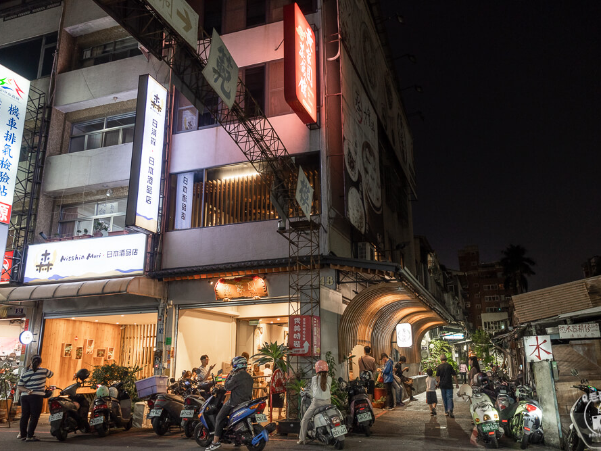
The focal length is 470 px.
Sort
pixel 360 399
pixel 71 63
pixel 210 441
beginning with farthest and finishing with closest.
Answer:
pixel 71 63, pixel 360 399, pixel 210 441

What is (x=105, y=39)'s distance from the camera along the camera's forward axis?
2030 centimetres

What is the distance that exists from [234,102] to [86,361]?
12.7m

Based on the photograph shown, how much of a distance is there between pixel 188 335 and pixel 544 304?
11.1 metres

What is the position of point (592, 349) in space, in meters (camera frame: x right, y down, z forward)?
(6.03, 2.56, 9.65)

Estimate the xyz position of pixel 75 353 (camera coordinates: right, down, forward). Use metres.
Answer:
(-8.64, 4.90, 18.23)

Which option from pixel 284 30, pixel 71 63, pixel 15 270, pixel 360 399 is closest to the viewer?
pixel 360 399

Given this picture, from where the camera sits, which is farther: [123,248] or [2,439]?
[123,248]

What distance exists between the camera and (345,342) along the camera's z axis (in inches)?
621

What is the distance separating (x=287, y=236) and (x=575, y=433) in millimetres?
8743

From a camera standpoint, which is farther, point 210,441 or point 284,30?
point 284,30

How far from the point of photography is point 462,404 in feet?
59.9

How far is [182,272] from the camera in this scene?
15035mm

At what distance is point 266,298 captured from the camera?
48.5 feet

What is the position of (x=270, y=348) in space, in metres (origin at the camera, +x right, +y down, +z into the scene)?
(-0.82, 3.33, 12.78)

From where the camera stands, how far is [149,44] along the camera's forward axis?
11.0m

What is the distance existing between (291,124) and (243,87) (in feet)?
6.74

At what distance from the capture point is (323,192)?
1461cm

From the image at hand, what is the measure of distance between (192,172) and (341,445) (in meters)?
10.7

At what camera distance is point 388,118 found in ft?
79.8

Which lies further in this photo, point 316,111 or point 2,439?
point 316,111

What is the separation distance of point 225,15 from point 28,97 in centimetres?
807

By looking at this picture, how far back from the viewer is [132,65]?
18.6m
